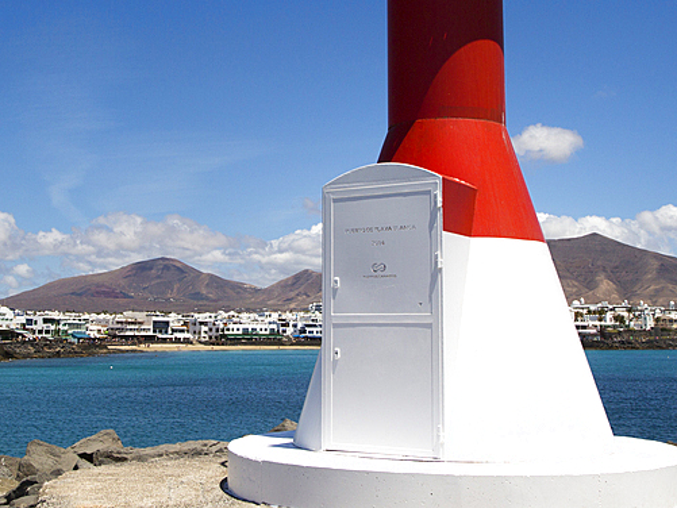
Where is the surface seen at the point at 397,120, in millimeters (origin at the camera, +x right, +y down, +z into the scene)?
(531, -1186, 8425)

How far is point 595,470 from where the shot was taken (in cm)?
681

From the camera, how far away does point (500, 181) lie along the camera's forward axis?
803 centimetres

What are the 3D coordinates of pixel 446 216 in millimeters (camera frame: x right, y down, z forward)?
(870, -303, 7649)

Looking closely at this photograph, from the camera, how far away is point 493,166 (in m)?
8.05

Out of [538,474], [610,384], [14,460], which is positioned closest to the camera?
[538,474]

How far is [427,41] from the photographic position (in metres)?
8.17

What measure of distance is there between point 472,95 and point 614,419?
82.5 feet

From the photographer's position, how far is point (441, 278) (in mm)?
7459

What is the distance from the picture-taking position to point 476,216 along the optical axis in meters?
7.79

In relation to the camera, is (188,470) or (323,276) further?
(188,470)

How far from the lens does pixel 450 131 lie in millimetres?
8095

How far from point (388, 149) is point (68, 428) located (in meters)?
23.4

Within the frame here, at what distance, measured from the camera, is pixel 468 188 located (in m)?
7.77

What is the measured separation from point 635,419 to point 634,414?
2.35 meters

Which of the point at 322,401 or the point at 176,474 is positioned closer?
the point at 322,401

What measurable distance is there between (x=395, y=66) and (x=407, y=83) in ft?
0.78

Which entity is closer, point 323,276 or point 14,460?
point 323,276

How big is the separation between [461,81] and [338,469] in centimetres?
340

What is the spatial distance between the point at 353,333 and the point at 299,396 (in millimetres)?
37218

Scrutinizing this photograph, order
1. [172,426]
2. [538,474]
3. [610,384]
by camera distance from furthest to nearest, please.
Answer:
1. [610,384]
2. [172,426]
3. [538,474]

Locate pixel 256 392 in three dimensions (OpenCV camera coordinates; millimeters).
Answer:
(-4015, 6747, 48139)

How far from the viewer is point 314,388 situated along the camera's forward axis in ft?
27.4
